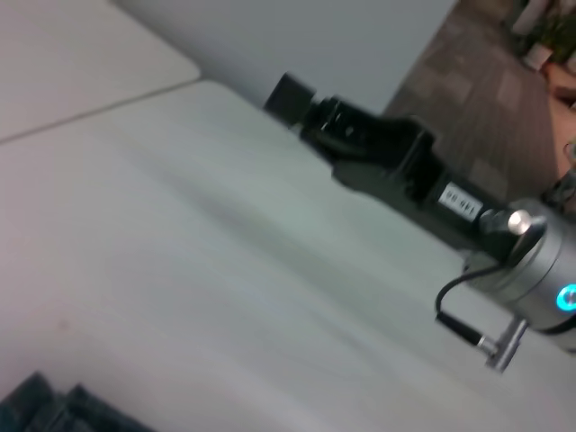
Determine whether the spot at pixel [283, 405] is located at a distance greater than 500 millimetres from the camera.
no
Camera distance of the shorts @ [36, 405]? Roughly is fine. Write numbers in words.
two hundred fifty-six millimetres
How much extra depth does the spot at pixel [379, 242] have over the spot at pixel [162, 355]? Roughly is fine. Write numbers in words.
two hundred fifteen millimetres
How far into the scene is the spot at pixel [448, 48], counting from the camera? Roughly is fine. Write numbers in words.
four thousand four hundred seventy-nine millimetres
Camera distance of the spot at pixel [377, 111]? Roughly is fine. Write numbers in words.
six hundred fourteen millimetres
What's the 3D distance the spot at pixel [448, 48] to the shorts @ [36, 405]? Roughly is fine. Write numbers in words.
four thousand seven hundred five millimetres
